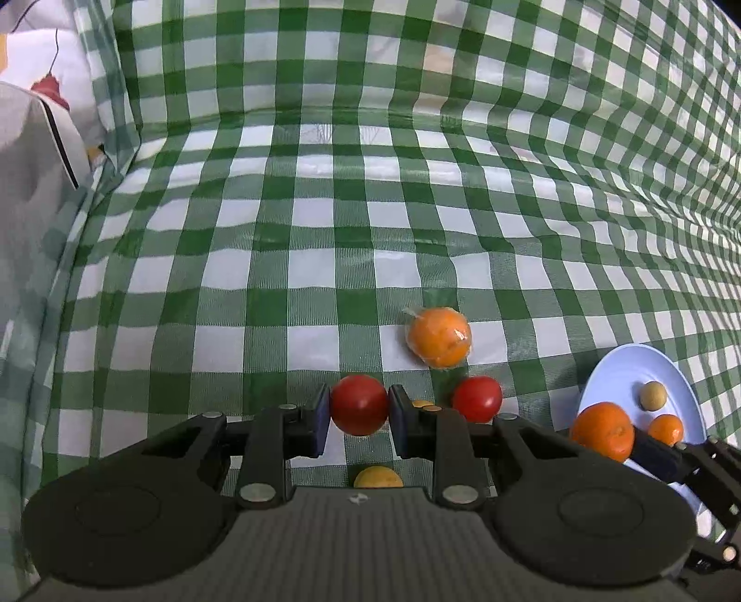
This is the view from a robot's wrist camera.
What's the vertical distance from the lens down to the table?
Approx. 20cm

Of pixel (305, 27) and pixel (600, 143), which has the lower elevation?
Pixel (600, 143)

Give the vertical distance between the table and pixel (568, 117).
Approx. 7cm

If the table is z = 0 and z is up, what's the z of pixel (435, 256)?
Approx. 0cm

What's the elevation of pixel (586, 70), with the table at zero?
Approx. 14cm

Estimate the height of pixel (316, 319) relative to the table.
Approx. 0cm

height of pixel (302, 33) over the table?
Approx. 10cm

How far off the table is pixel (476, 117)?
Approx. 3cm

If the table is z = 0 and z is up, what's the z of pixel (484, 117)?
Approx. 3cm

